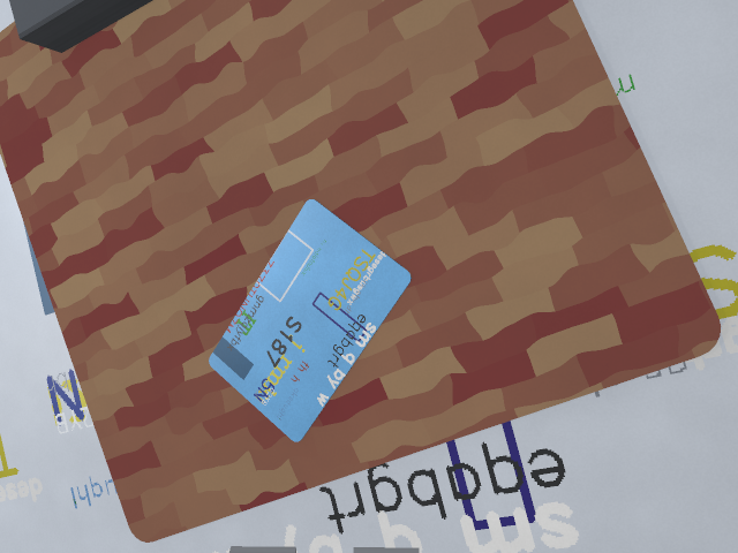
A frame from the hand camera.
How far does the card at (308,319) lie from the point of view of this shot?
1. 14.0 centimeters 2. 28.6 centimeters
2.
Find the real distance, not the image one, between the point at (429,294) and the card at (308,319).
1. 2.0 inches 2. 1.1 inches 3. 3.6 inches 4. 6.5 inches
1.
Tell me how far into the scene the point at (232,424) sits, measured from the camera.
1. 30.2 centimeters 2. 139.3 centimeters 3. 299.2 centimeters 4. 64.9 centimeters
1.
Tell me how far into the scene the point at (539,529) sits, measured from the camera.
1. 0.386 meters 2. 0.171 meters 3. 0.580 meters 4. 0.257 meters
4.
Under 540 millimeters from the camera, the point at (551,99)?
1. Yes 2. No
1.
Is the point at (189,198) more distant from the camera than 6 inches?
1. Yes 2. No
1.
